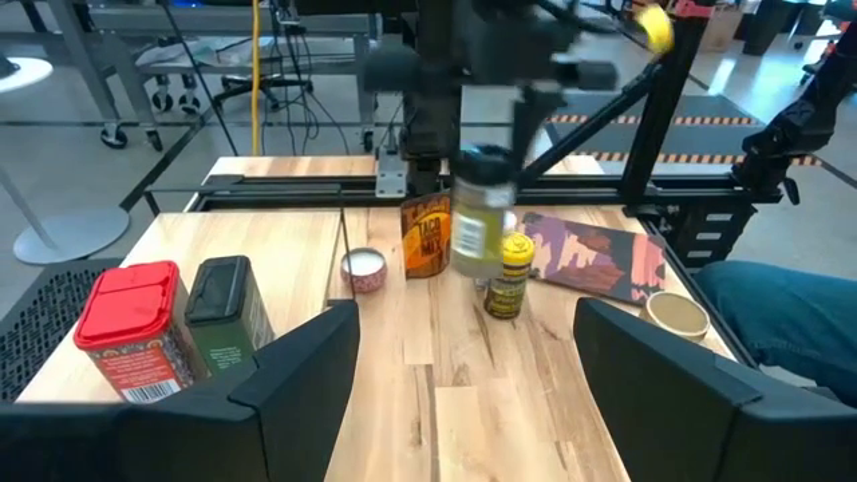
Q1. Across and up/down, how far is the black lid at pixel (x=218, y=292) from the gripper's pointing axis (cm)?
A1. 14.2 centimeters left and 6.3 centimeters down

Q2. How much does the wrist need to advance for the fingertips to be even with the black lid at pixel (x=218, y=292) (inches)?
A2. about 5.7 inches

